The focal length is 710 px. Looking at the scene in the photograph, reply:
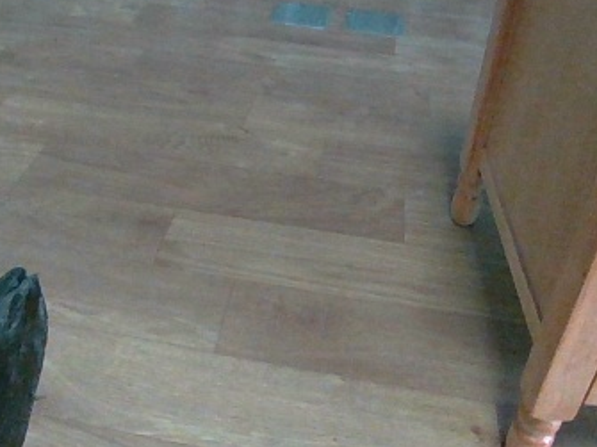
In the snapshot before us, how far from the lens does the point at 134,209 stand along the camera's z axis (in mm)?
1025

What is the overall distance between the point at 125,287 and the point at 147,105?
492 millimetres

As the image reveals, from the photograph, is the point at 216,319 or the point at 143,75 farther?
the point at 143,75

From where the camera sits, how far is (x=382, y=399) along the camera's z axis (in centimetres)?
78.3

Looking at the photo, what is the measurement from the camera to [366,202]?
1076mm

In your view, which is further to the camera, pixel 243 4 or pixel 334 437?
pixel 243 4

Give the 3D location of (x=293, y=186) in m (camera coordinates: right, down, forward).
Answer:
(-0.009, -0.059, 1.101)

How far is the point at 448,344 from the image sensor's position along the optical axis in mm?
852

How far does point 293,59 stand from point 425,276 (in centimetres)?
69.0

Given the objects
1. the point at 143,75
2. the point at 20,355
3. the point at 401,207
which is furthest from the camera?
the point at 143,75

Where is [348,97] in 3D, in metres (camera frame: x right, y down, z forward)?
(0.094, -0.242, 1.348)

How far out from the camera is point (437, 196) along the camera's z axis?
1.094 meters

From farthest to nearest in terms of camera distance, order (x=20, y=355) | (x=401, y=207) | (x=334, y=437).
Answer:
1. (x=401, y=207)
2. (x=334, y=437)
3. (x=20, y=355)

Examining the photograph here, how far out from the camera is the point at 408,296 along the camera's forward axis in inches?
36.05

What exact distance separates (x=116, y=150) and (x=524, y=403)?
749 millimetres

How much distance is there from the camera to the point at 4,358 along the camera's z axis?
8.5 cm

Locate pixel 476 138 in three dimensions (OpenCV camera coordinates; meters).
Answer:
(0.237, -0.115, 0.959)

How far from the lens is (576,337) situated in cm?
58.4

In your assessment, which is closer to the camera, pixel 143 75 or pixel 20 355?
pixel 20 355

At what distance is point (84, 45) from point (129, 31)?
0.394 feet

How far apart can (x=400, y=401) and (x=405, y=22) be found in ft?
3.618

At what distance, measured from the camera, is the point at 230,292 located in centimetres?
90.2

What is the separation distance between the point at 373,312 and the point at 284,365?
14.1 cm
